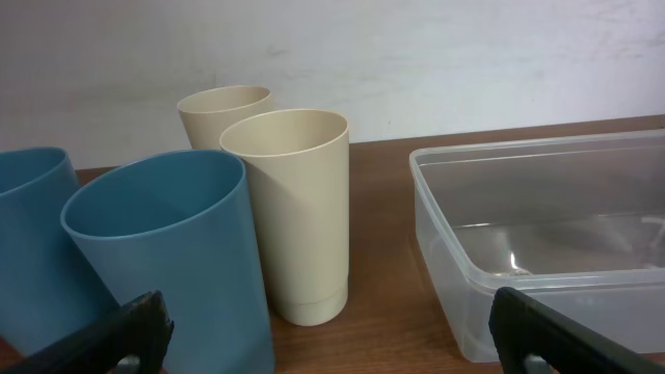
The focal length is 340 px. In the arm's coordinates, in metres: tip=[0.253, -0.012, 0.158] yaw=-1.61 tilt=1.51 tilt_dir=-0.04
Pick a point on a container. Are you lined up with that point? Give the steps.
Container: at (541, 209)
Going straight down, the gripper lands: below the image
Gap right in the image ≈ 0.225 m
Gap up in the image ≈ 0.253 m
Image right, in the arm's axes = (cos(yaw), sin(yaw)) = (cos(-1.61), sin(-1.61)) = (-0.039, -0.999)
Image up, in the arm's axes = (-sin(yaw), cos(yaw)) = (0.999, -0.039)
Move = gap right × image right + gap up × image up = 0.225 × (-0.039, -0.999) + 0.253 × (0.999, -0.039) = (0.244, -0.235) m
Target = tip + move = (0.253, -0.012) + (0.244, -0.235) = (0.497, -0.247) m
Length of the move = √(0.244² + (-0.235)²) = 0.339 m
Lined up (within 0.02 m)? 0.339 ≥ 0.02, so no
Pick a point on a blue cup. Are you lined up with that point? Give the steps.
Blue cup: at (147, 247)
Going straight down, the gripper lands: below the image
Gap right in the image ≈ -0.090 m
Gap up in the image ≈ 0.058 m
Image right, in the arm's axes = (cos(yaw), sin(yaw)) = (cos(-1.61), sin(-1.61)) = (-0.039, -0.999)
Image up, in the arm's axes = (-sin(yaw), cos(yaw)) = (0.999, -0.039)
Move = gap right × image right + gap up × image up = -0.090 × (-0.039, -0.999) + 0.058 × (0.999, -0.039) = (0.061, 0.088) m
Target = tip + move = (0.253, -0.012) + (0.061, 0.088) = (0.314, 0.076) m
Length of the move = √(0.061² + 0.088²) = 0.107 m
Lined up (within 0.02 m)? 0.107 ≥ 0.02, so no
